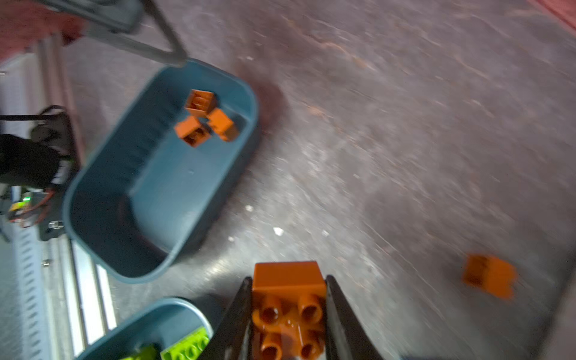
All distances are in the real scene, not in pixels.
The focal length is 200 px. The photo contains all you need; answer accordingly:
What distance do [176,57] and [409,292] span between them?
328mm

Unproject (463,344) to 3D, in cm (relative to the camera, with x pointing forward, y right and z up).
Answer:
(20.5, 18.2, -16.3)

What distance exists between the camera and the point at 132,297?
0.864ft

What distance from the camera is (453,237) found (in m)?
0.232

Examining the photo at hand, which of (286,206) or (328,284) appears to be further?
(286,206)

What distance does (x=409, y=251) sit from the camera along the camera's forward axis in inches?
9.21

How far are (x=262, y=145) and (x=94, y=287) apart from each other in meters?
0.292

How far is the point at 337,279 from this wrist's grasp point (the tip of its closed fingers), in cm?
16.8

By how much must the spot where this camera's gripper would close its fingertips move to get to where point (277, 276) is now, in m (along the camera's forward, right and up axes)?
(-0.005, -0.002, 0.008)

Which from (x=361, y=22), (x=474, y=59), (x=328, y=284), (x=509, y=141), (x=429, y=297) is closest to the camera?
(x=328, y=284)

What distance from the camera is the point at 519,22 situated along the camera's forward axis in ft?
0.952

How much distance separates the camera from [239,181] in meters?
0.284

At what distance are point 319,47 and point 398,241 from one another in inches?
11.49

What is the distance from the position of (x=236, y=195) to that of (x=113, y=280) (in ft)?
0.648

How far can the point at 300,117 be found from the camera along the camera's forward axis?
299mm

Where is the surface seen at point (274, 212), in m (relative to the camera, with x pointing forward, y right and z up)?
(0.267, -0.013, -0.047)

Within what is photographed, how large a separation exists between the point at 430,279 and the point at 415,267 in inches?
0.72

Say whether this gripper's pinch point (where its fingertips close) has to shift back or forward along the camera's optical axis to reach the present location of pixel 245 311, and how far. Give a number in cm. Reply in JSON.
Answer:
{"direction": "back", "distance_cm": 1.9}

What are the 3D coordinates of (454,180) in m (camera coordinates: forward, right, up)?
(0.247, 0.209, -0.007)

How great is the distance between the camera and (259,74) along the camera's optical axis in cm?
32.8

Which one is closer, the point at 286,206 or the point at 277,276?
the point at 277,276

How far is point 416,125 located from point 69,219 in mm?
439

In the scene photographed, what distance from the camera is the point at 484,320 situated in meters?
0.208

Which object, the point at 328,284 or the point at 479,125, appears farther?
the point at 479,125

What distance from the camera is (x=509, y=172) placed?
0.791 feet

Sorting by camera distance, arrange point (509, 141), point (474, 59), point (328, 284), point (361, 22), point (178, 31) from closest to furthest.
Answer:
point (328, 284)
point (509, 141)
point (474, 59)
point (361, 22)
point (178, 31)

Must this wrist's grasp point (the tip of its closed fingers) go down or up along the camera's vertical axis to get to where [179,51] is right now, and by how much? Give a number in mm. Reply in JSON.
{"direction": "up", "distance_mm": 155}
